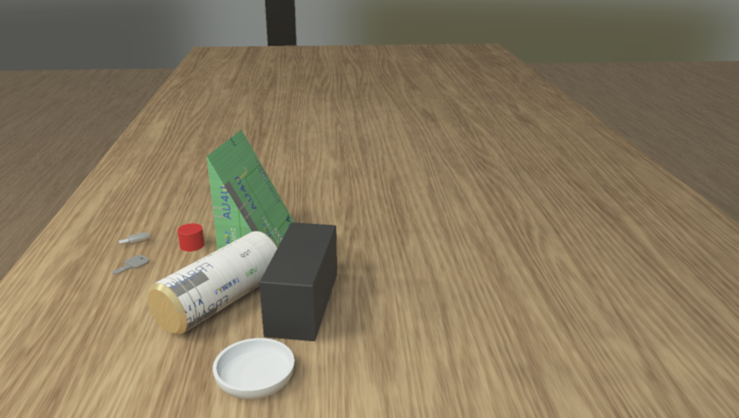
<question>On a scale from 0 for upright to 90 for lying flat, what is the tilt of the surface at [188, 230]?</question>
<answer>roughly 88°</answer>
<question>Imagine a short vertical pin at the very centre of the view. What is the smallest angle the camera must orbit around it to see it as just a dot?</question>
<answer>roughly 64°</answer>
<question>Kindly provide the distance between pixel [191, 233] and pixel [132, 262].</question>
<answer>roughly 7 cm</answer>
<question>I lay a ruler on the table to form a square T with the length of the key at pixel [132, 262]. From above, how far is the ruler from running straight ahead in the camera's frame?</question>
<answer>roughly 54°</answer>
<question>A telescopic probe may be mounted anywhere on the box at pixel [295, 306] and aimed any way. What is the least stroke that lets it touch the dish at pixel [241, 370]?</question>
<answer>roughly 2 cm</answer>
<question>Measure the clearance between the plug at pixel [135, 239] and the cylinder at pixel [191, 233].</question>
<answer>roughly 4 cm</answer>
